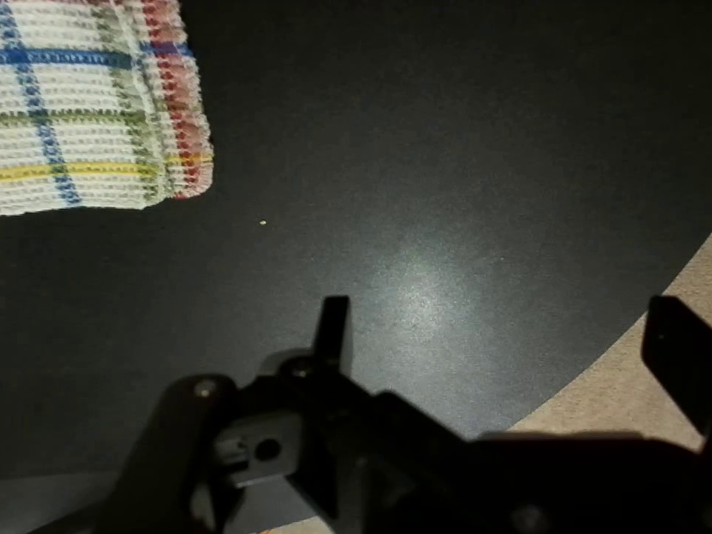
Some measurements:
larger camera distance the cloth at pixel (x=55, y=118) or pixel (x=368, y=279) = pixel (x=368, y=279)
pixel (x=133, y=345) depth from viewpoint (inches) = 16
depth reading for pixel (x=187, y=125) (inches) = 12
